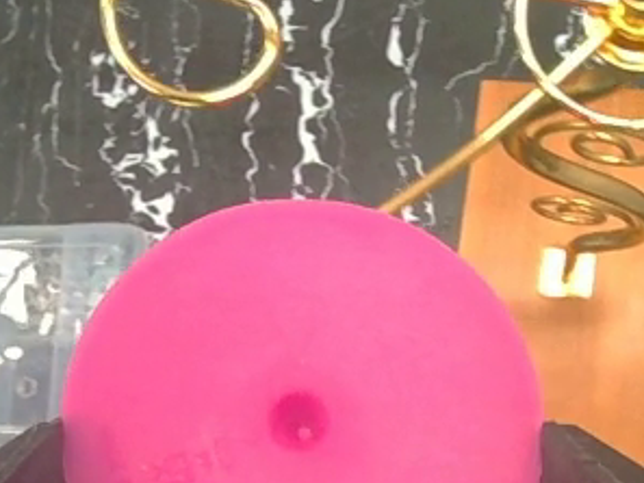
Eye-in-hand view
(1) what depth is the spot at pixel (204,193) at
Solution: 58.6 cm.
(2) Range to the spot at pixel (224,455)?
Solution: 13.5 cm.
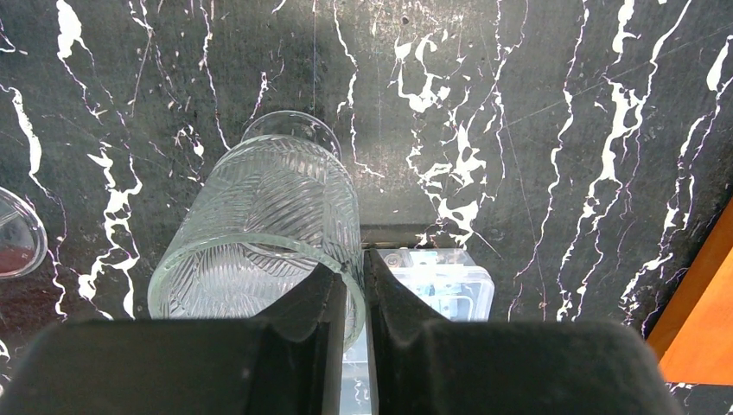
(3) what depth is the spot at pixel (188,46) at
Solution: 19.8 cm.
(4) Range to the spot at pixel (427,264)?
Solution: 23.0 cm.
